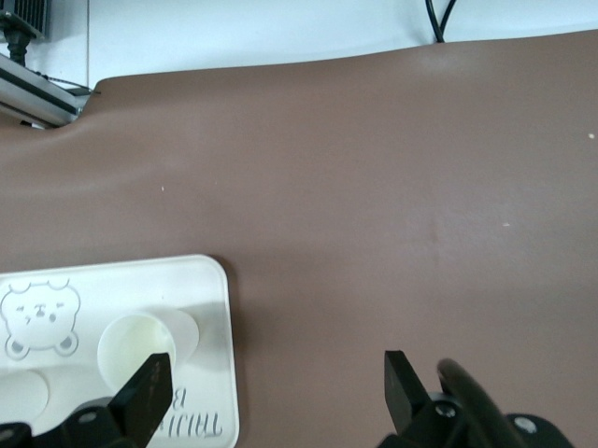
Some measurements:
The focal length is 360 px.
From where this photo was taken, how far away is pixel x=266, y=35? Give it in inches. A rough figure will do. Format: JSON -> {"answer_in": 17}
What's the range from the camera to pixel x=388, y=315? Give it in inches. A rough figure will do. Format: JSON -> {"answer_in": 15}
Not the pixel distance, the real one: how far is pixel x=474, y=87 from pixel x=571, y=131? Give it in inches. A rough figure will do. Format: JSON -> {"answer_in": 4}
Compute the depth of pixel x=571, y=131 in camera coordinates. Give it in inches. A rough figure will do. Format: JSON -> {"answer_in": 15}
